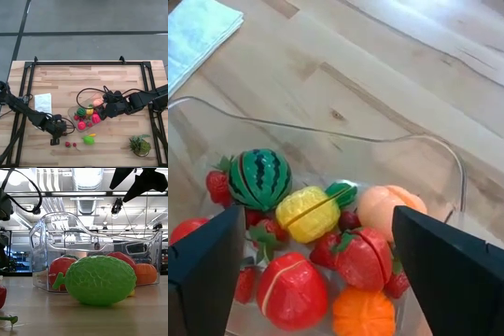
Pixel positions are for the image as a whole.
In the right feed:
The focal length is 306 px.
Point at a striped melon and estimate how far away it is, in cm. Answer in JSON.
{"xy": [259, 177], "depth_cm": 27.7}
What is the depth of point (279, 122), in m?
0.368
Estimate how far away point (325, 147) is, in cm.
34.4
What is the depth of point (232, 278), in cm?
8.8
